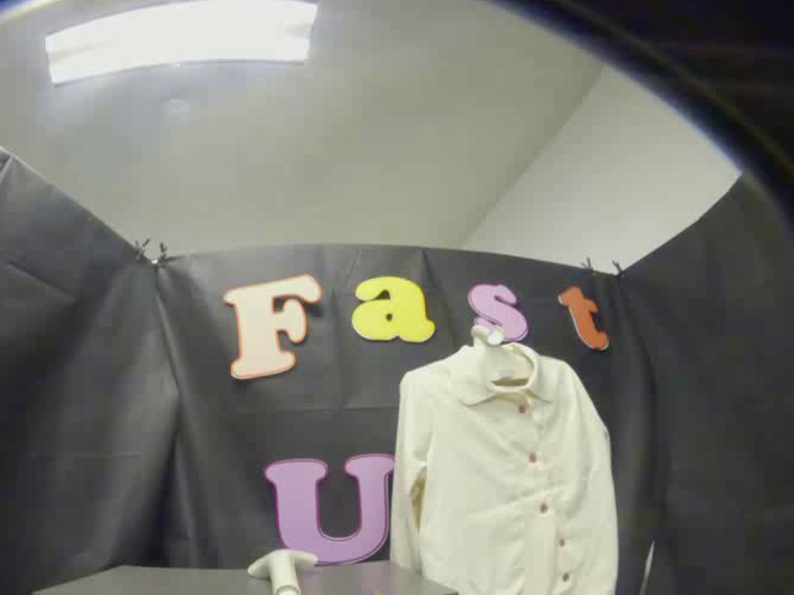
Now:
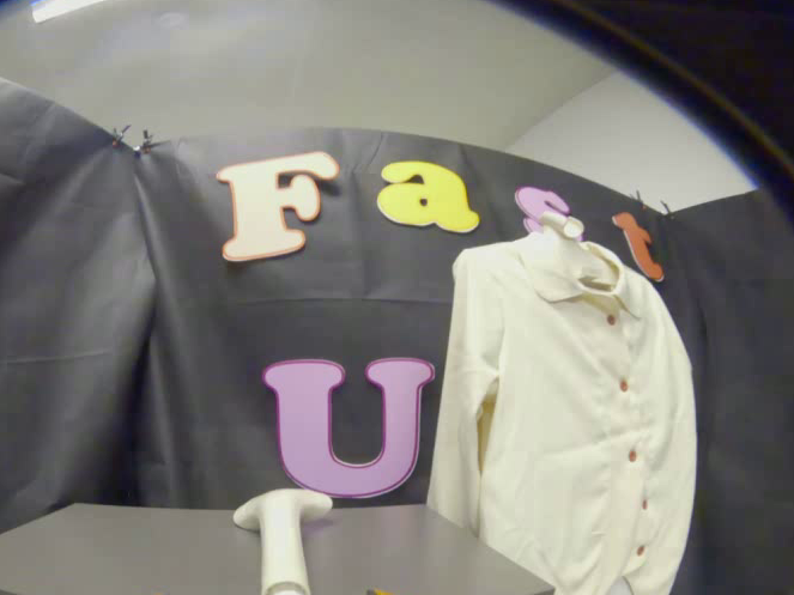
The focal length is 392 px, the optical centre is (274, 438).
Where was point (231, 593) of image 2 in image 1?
out of view
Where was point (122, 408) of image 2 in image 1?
[156, 495]
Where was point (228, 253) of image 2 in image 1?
[234, 371]
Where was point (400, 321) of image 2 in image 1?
[371, 424]
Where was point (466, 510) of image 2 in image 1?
[413, 559]
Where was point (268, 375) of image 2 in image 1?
[268, 472]
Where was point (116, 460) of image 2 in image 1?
[152, 538]
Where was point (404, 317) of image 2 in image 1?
[374, 421]
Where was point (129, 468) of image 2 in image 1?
[162, 544]
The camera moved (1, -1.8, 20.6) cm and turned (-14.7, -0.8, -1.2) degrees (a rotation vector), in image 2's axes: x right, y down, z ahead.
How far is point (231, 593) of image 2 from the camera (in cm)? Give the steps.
Same point in image 1: out of view, so can't triangulate
Estimated depth ~ 26.3 cm
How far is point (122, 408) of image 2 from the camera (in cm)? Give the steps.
Same point in image 1: (156, 495)
Lens distortion: too large to triangulate
Estimated depth ~ 61.8 cm
